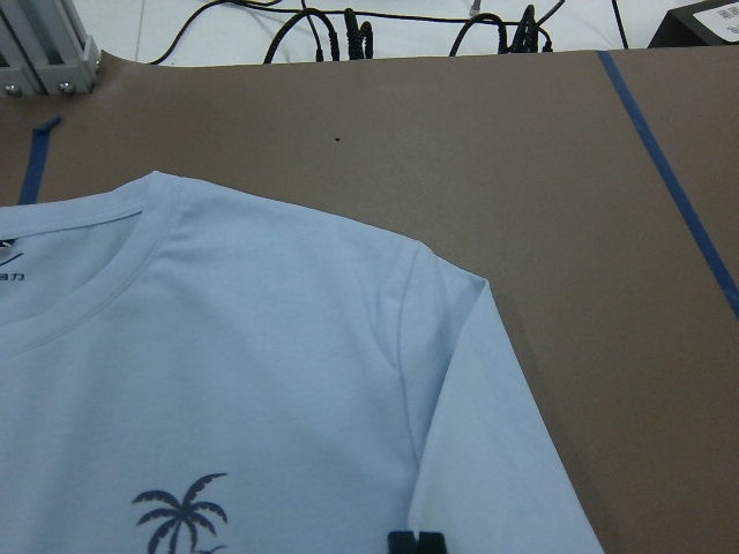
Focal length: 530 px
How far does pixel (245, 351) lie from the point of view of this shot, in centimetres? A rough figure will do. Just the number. 27
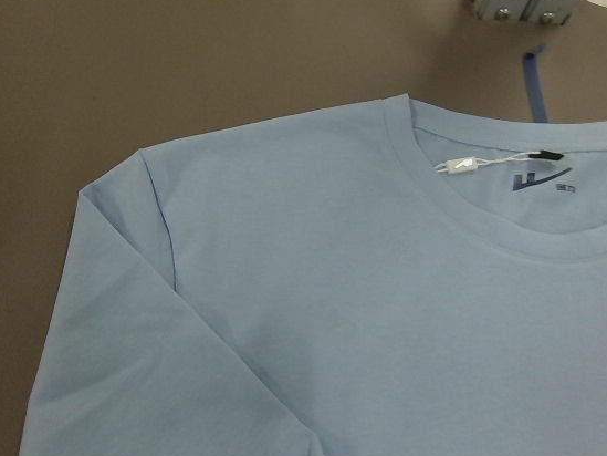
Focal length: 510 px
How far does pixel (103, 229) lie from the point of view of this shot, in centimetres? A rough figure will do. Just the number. 27
